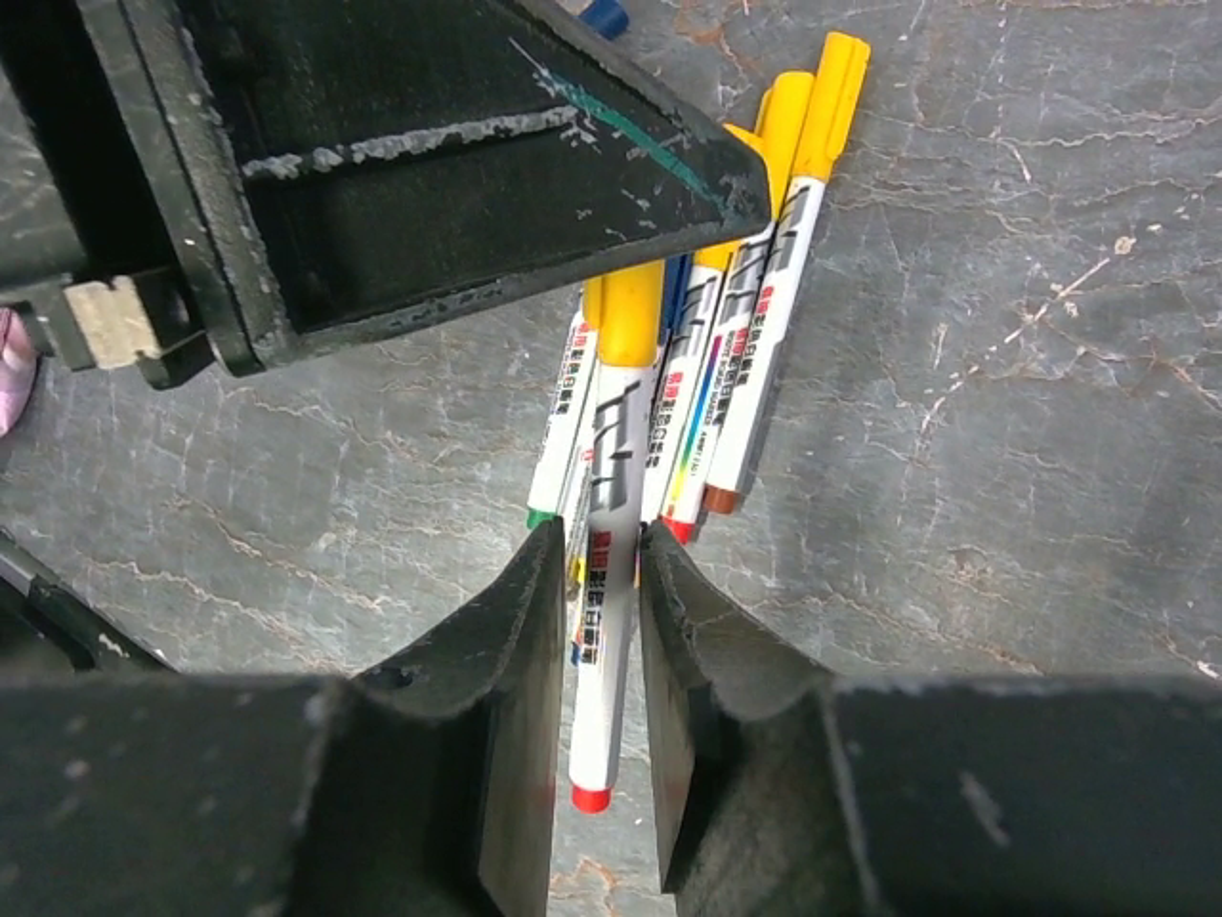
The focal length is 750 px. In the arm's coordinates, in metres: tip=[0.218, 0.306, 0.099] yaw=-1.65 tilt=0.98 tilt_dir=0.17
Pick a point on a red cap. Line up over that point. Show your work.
Red cap: pixel (592, 797)
Spot straight below the gripper: (601, 545)
Error right in the image ≈ -0.002 m
Error up in the image ≈ -0.050 m
Image right, in the arm's axes = (cos(yaw), sin(yaw)) = (cos(-1.65), sin(-1.65)) = (-0.079, -0.997)
Image up, in the arm's axes = (-sin(yaw), cos(yaw)) = (0.997, -0.079)
Move = error right × image right + error up × image up = -0.002 × (-0.079, -0.997) + (-0.050) × (0.997, -0.079) = (-0.050, 0.006) m
Goal = tip + move = (0.218, 0.306) + (-0.050, 0.006) = (0.168, 0.312) m
Distance to move = √((-0.050)² + 0.006²) = 0.050 m
Lined up before the move (within 0.02 m)? 0.050 ≥ 0.02, so no
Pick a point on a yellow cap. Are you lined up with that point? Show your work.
Yellow cap: pixel (846, 56)
Spot straight below the gripper: (601, 545)
Error right in the image ≈ 0.046 m
Error up in the image ≈ 0.132 m
Image right, in the arm's axes = (cos(yaw), sin(yaw)) = (cos(-1.65), sin(-1.65)) = (-0.079, -0.997)
Image up, in the arm's axes = (-sin(yaw), cos(yaw)) = (0.997, -0.079)
Move = error right × image right + error up × image up = 0.046 × (-0.079, -0.997) + 0.132 × (0.997, -0.079) = (0.128, -0.056) m
Goal = tip + move = (0.218, 0.306) + (0.128, -0.056) = (0.346, 0.250) m
Distance to move = √(0.128² + (-0.056)²) = 0.140 m
Lined up (within 0.02 m)? 0.140 ≥ 0.02, so no
